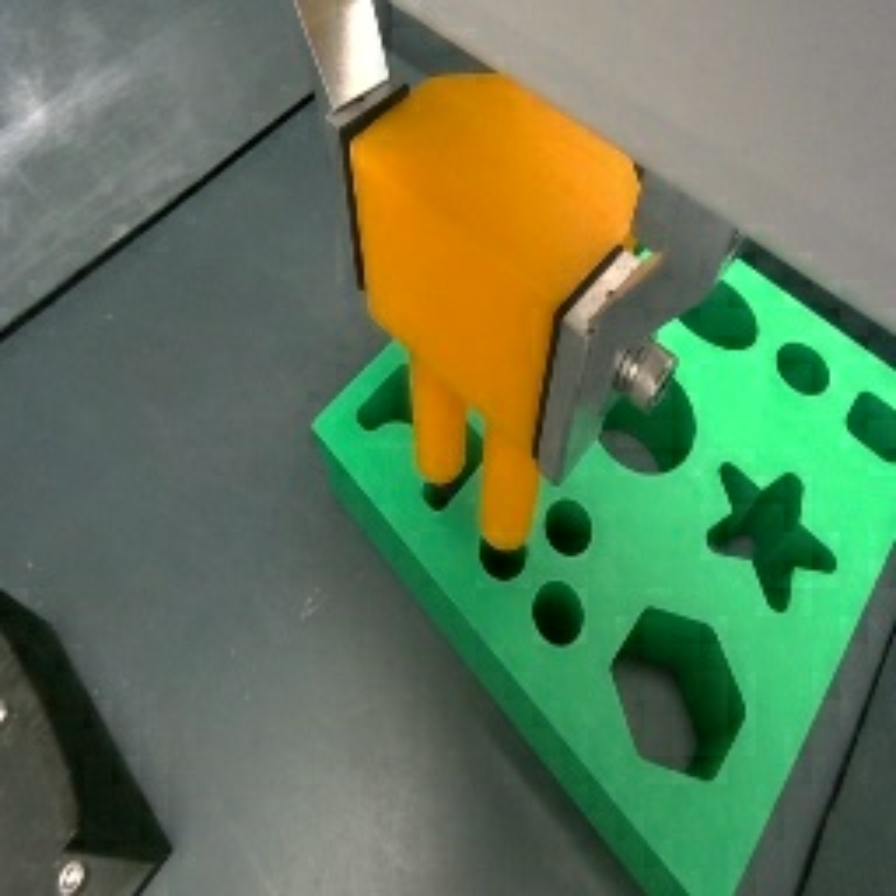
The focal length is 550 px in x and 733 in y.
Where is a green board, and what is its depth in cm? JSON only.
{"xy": [778, 456], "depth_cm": 26.4}
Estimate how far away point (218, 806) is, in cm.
25.3
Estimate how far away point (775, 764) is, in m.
0.21
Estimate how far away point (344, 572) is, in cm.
29.9
